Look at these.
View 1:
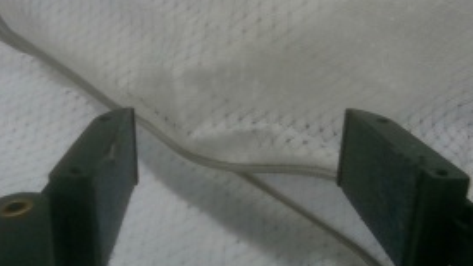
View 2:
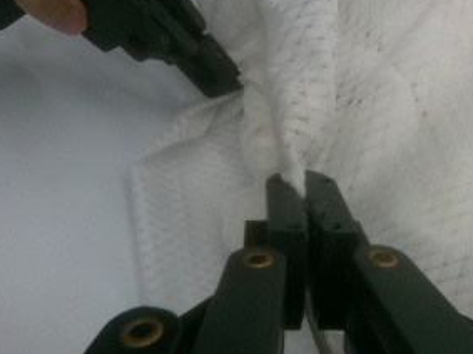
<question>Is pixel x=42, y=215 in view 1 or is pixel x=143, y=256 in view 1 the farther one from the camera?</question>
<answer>pixel x=143, y=256 in view 1</answer>
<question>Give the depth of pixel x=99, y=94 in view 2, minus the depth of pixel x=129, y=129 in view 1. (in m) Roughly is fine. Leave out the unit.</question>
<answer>0.14</answer>
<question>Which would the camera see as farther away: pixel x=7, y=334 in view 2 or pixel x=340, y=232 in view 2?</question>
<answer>pixel x=7, y=334 in view 2</answer>
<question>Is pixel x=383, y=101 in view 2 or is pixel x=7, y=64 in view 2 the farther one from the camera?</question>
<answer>pixel x=7, y=64 in view 2</answer>
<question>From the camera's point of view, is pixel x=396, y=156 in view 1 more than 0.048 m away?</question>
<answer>Yep</answer>
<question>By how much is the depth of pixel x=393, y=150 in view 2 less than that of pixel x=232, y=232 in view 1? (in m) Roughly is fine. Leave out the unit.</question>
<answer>0.05</answer>
